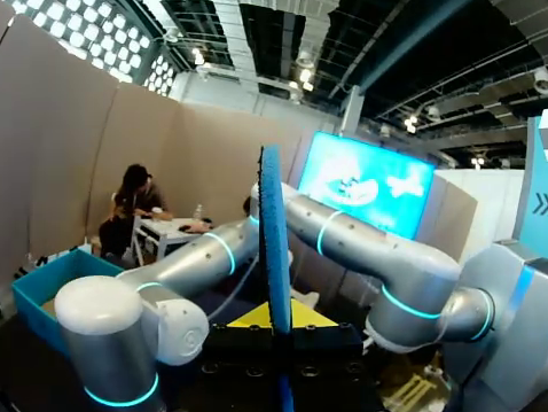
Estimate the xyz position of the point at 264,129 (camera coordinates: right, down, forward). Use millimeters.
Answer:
(-101, -765, 2336)

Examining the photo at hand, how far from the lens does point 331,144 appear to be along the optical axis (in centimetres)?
190.8

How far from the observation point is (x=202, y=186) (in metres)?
2.490

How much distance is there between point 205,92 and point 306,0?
4.840 meters

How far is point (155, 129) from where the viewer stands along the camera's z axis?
2.402 m

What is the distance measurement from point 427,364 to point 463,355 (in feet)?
7.406

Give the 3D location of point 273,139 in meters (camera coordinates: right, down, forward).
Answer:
(-0.009, -0.653, 2.324)

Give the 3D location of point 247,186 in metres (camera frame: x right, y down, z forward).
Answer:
(-0.267, -0.193, 2.390)

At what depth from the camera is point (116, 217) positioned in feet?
6.616

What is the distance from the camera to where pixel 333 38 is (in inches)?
176.50

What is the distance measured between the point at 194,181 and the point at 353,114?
471.5cm

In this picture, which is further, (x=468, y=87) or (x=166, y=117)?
(x=468, y=87)

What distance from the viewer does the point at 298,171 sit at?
7.490 feet

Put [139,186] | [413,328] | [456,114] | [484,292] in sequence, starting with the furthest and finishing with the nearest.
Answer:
1. [456,114]
2. [139,186]
3. [484,292]
4. [413,328]

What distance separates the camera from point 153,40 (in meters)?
5.010

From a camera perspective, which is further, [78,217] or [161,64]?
[161,64]

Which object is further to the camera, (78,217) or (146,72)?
(146,72)

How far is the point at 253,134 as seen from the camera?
2.359 m

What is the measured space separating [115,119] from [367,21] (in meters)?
4.686

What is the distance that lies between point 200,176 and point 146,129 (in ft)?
2.721

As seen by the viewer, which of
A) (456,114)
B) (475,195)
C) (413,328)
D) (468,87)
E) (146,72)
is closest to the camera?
(413,328)

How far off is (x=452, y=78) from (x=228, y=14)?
187.33 inches

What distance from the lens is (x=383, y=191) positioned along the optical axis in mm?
1752
